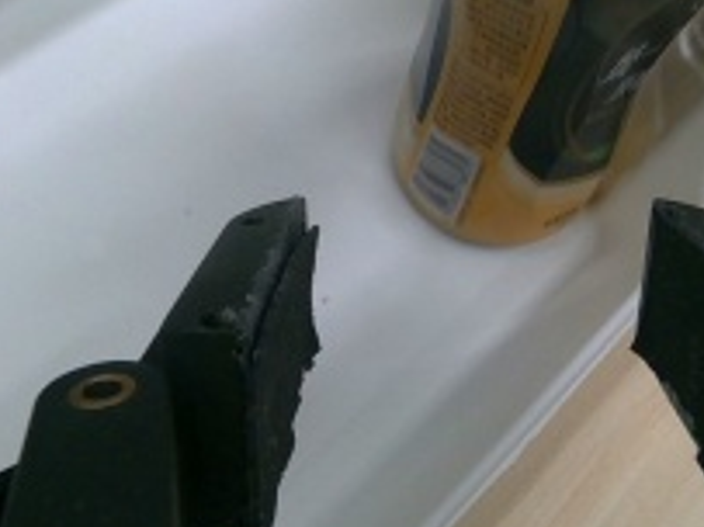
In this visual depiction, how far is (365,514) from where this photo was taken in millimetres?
185

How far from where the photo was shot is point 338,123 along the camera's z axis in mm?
225

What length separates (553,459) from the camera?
0.191 meters

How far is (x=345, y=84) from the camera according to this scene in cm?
23.1

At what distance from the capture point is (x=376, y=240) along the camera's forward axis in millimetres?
212

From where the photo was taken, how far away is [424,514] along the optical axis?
0.609 feet

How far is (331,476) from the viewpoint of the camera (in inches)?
7.48

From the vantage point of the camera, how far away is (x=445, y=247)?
21.1cm

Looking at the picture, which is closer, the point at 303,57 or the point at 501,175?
the point at 501,175

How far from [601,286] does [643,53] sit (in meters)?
0.078

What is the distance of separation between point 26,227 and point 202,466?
15.8cm

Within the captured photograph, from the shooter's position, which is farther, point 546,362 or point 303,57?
point 303,57

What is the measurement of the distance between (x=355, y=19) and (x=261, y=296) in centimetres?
17.9

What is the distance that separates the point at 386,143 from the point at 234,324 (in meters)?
0.155

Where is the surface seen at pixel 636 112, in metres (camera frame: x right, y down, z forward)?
(0.073, -0.038, 0.184)

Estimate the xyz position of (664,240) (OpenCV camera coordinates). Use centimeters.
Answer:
(4.0, -0.3, 9.3)

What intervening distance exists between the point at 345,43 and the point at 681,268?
16.8cm

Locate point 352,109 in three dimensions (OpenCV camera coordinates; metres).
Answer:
(0.000, -0.047, 0.227)

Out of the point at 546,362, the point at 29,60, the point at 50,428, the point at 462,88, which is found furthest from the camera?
the point at 29,60

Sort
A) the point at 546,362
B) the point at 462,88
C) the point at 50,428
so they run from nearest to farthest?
the point at 50,428
the point at 462,88
the point at 546,362

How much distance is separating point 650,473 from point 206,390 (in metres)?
0.152

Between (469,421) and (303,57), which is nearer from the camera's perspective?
(469,421)

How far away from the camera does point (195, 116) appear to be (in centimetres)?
22.6
